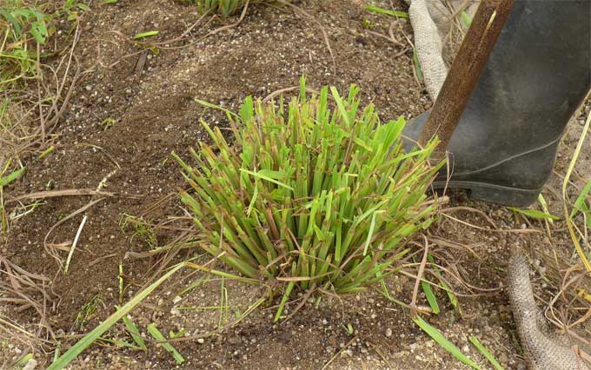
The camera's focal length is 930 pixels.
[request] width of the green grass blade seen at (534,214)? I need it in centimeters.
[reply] 1.3 cm
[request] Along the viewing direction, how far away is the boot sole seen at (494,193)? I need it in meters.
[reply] 1.575 m
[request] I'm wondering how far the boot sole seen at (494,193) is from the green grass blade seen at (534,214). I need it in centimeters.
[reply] 8.0 cm
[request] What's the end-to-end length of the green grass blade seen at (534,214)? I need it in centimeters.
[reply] 8.9 cm
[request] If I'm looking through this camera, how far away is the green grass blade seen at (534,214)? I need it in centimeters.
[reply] 158.3 cm
